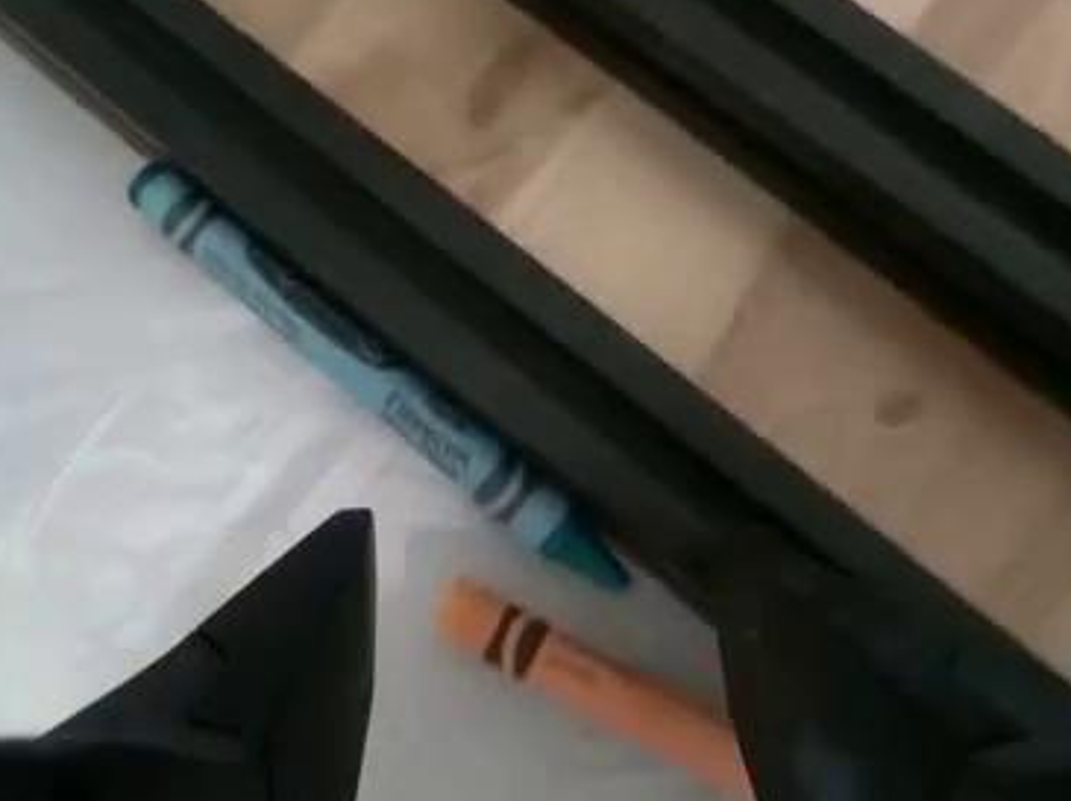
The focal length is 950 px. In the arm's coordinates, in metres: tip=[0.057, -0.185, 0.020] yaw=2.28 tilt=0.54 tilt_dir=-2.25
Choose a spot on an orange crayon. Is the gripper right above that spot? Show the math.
Orange crayon: at (585, 682)
Going straight down, the gripper lands at: (557, 567)
Offset right in the image ≈ 0.004 m
Offset up in the image ≈ -0.015 m
Image right, in the arm's axes = (cos(yaw), sin(yaw)) = (cos(2.28), sin(2.28)) = (-0.651, 0.759)
Image up, in the arm's axes = (-sin(yaw), cos(yaw)) = (-0.759, -0.651)
Move = offset right × image right + offset up × image up = 0.004 × (-0.651, 0.759) + (-0.015) × (-0.759, -0.651) = (0.009, 0.013) m
New position = tip + move = (0.057, -0.185) + (0.009, 0.013) = (0.066, -0.172) m
Length of the move = √(0.009² + 0.013²) = 0.016 m
Lined up (within 0.02 m)? 0.016 < 0.02, so yes
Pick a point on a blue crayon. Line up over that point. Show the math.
Blue crayon: at (368, 382)
Going straight down, the gripper lands at: (557, 567)
Offset right in the image ≈ -0.027 m
Offset up in the image ≈ 0.027 m
Image right, in the arm's axes = (cos(yaw), sin(yaw)) = (cos(2.28), sin(2.28)) = (-0.651, 0.759)
Image up, in the arm's axes = (-sin(yaw), cos(yaw)) = (-0.759, -0.651)
Move = offset right × image right + offset up × image up = -0.027 × (-0.651, 0.759) + 0.027 × (-0.759, -0.651) = (-0.003, -0.038) m
New position = tip + move = (0.057, -0.185) + (-0.003, -0.038) = (0.054, -0.223) m
Length of the move = √((-0.003)² + (-0.038)²) = 0.038 m
Lined up before the move (within 0.02 m)? 0.038 ≥ 0.02, so no
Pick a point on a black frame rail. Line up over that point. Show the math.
Black frame rail: at (388, 162)
Going straight down, the gripper lands at: (557, 567)
Offset right in the image ≈ -0.021 m
Offset up in the image ≈ 0.057 m
Image right, in the arm's axes = (cos(yaw), sin(yaw)) = (cos(2.28), sin(2.28)) = (-0.651, 0.759)
Image up, in the arm's axes = (-sin(yaw), cos(yaw)) = (-0.759, -0.651)
Move = offset right × image right + offset up × image up = -0.021 × (-0.651, 0.759) + 0.057 × (-0.759, -0.651) = (-0.030, -0.053) m
New position = tip + move = (0.057, -0.185) + (-0.030, -0.053) = (0.027, -0.238) m
Length of the move = √((-0.030)² + (-0.053)²) = 0.061 m
Lined up before the move (within 0.02 m)? 0.061 ≥ 0.02, so no
